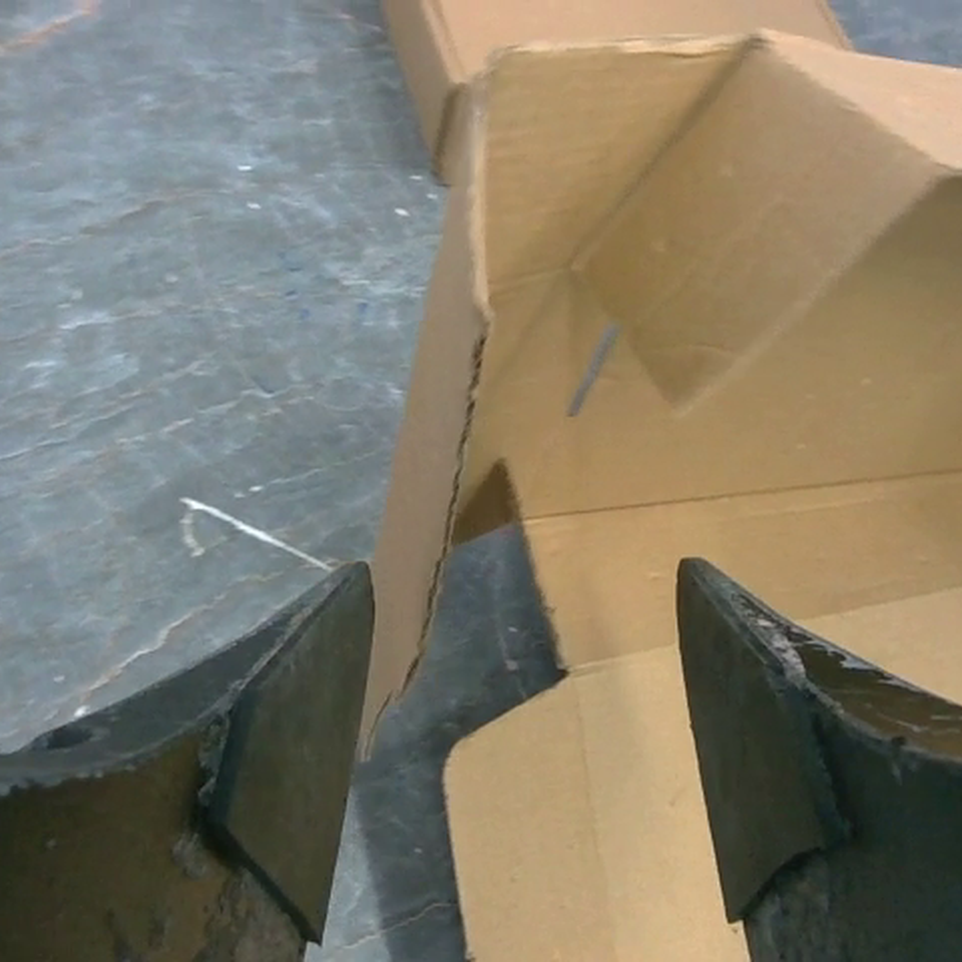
1. Answer right or left: where is the box at pixel 445,41 relative to the cardboard at pixel 810,379 in the photo?
Left
2. On screen, is the cardboard at pixel 810,379 positioned down or up compared with the box at pixel 445,41?
Down
